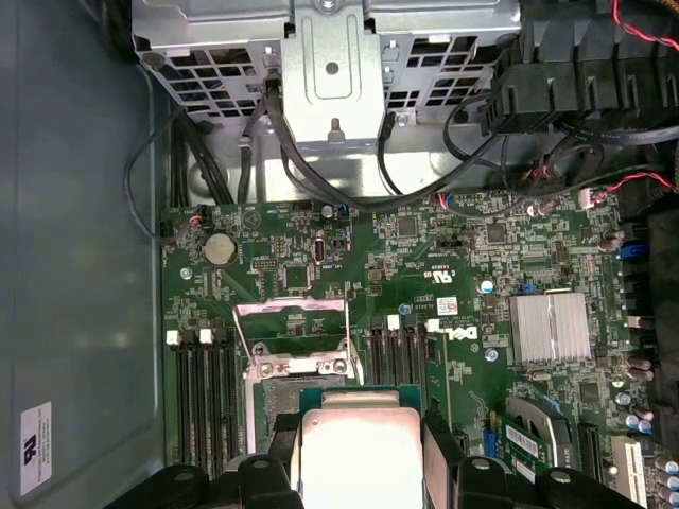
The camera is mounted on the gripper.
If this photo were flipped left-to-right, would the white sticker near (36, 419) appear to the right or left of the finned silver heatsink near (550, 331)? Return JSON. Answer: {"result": "right"}
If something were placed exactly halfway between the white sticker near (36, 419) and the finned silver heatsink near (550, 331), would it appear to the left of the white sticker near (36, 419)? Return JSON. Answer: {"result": "no"}
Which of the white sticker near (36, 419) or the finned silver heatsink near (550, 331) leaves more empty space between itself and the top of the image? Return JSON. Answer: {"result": "the white sticker"}
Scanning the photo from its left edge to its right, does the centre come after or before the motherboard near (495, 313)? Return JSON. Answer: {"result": "before"}
